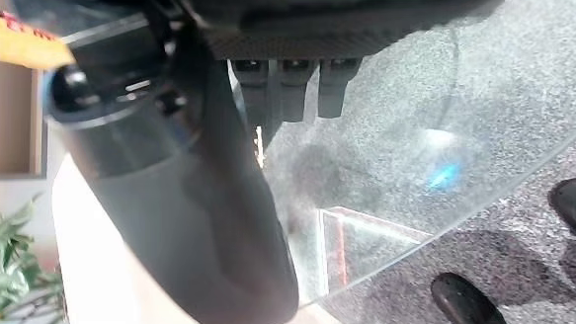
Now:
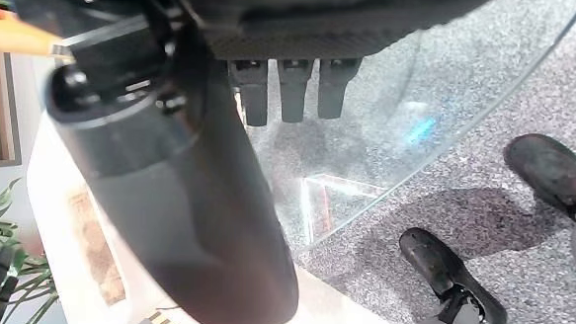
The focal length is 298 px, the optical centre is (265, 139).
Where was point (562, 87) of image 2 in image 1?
out of view
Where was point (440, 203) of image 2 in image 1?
[477, 248]
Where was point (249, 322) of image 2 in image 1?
on the gripper
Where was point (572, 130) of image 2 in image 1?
out of view
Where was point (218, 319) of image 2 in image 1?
on the gripper
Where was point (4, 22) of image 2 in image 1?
[51, 42]
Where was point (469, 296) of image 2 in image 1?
out of view
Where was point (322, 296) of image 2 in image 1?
out of view
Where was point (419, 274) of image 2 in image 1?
out of view
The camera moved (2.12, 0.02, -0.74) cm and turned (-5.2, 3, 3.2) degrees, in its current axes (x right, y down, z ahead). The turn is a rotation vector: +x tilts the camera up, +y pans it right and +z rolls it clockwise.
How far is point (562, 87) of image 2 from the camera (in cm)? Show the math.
Match in image 1: out of view, so can't triangulate
Depth by eye ≈ 44.1 cm
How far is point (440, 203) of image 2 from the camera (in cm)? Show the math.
Match in image 1: (477, 248)
Lens distortion: small
Corrected for the turn = (477, 248) rotated by (5.2, -3, -3.2) degrees = (454, 204)
Disparity in x = 454 - 440 = 14 px
Pixels from centre = 454 - 265 = 189 px
Depth = (focal length · move right - pixels from centre · move ahead) / disparity = (298 · 2.12 - 189 · (-0.74)) / 14 = (631.76 - (-139.86)) / 14 = 771.62 / 14 = 55.1 cm
